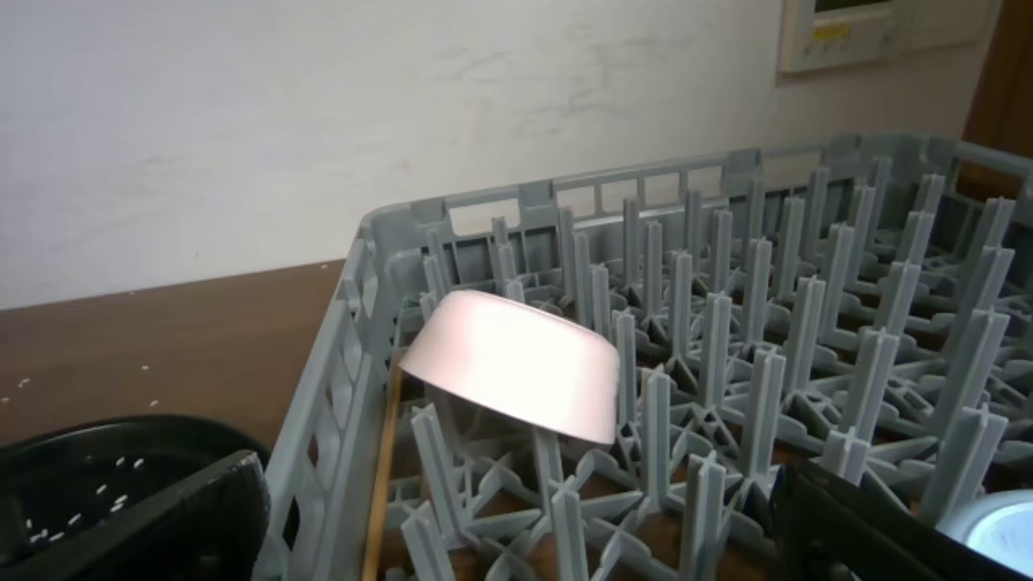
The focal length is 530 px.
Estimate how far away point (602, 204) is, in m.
0.49
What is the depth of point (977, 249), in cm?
36.7
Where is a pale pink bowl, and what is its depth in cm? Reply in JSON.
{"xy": [496, 352], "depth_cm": 23.6}
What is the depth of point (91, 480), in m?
0.35
